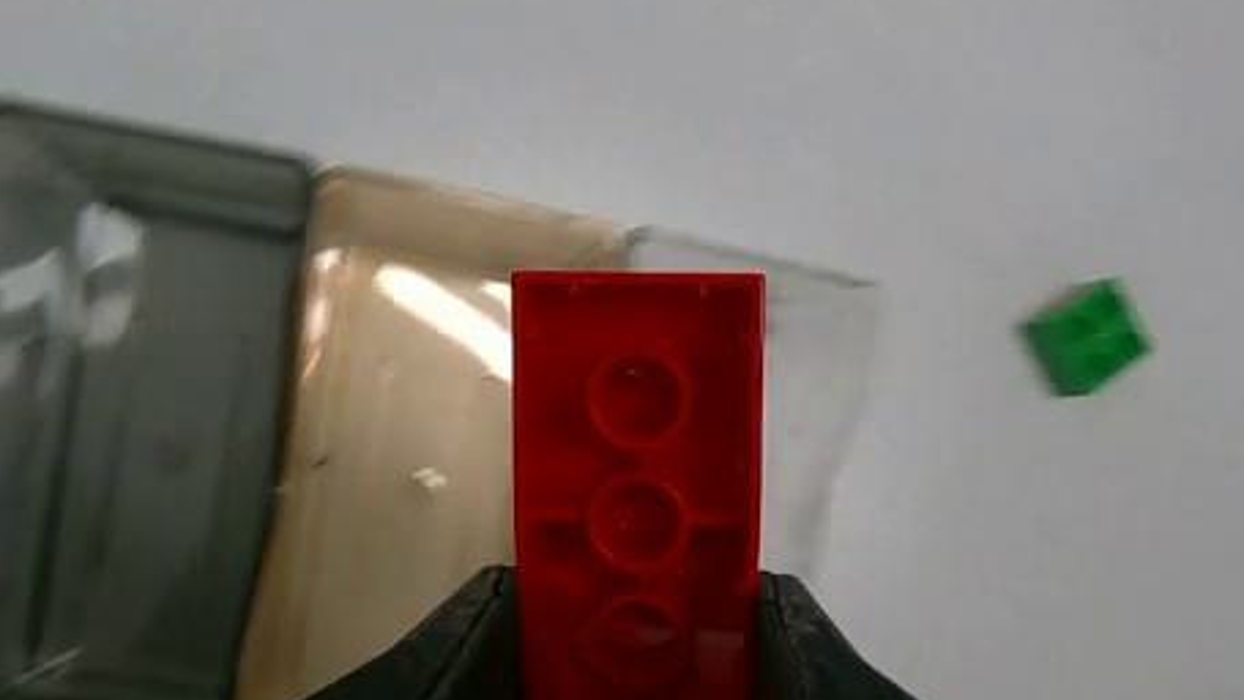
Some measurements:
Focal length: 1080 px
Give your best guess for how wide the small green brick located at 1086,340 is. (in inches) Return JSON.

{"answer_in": 1.4}

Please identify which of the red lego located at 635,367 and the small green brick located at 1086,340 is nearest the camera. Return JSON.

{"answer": "red lego"}

